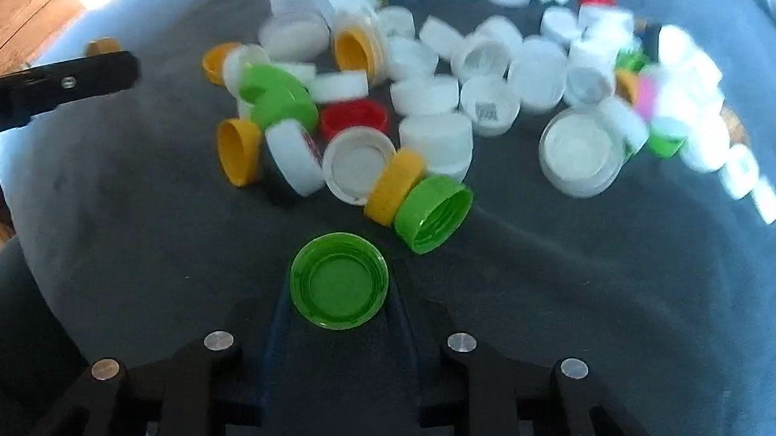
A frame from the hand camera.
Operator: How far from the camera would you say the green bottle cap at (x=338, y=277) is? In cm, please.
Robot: approximately 11.4 cm
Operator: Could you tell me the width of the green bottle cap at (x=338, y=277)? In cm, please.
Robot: approximately 2.9 cm
